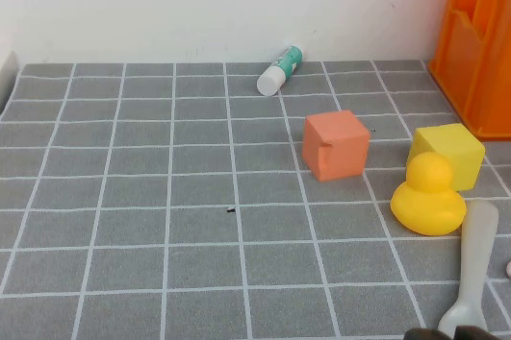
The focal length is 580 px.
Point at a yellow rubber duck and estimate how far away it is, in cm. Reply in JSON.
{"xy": [426, 206], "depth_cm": 39.2}
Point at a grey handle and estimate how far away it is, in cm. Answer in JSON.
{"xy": [479, 225], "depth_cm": 40.5}
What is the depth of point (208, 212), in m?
0.422
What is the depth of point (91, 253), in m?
0.390
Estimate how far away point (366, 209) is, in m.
0.420
